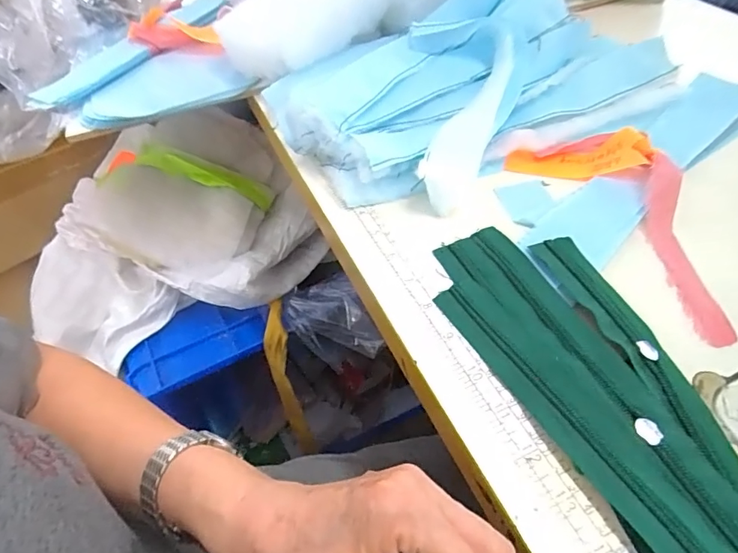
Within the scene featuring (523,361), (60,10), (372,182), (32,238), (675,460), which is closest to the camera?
(675,460)

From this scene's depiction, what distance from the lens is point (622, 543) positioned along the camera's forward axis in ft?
0.71

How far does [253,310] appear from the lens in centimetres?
64.8

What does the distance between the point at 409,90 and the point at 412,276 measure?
194 mm

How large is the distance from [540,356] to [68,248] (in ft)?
2.13

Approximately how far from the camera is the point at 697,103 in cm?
40.4

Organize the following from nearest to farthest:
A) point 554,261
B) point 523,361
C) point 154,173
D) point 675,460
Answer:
point 675,460, point 523,361, point 554,261, point 154,173

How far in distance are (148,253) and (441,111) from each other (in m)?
0.39

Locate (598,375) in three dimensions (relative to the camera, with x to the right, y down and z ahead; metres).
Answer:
(0.124, 0.053, 0.258)

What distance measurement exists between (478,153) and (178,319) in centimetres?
46.4

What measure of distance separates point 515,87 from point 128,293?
524mm

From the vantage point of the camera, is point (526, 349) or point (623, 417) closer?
point (623, 417)

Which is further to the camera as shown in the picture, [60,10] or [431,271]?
[60,10]

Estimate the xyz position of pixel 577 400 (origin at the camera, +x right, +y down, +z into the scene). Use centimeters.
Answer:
(10.9, 6.5, 25.0)

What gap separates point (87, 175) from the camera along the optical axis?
0.68 m

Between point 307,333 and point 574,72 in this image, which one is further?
point 307,333

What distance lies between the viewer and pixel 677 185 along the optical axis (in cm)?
33.3

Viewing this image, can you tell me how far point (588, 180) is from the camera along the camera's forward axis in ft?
1.21

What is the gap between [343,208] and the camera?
37.7 centimetres

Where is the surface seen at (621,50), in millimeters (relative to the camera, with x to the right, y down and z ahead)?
(235, -210, 446)

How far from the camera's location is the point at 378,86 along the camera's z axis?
1.359ft

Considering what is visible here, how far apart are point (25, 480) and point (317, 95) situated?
1.043 feet

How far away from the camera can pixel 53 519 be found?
6.79 inches
